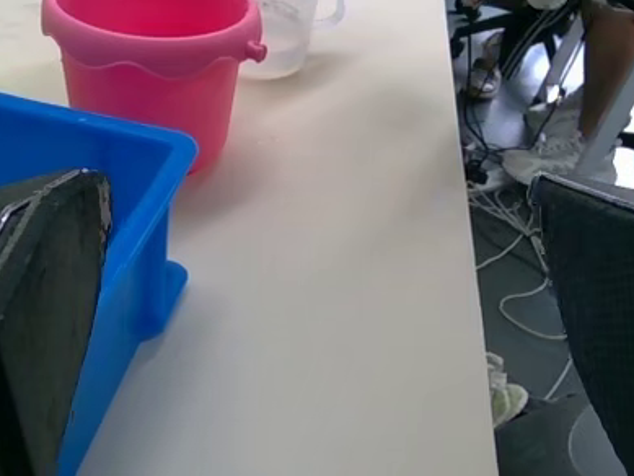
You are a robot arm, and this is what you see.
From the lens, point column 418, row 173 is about 42 cm away.
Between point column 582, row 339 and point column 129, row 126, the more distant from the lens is point column 129, row 126.
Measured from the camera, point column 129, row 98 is 30 cm away.
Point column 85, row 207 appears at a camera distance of 8 cm.
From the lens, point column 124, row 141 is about 25 cm away.
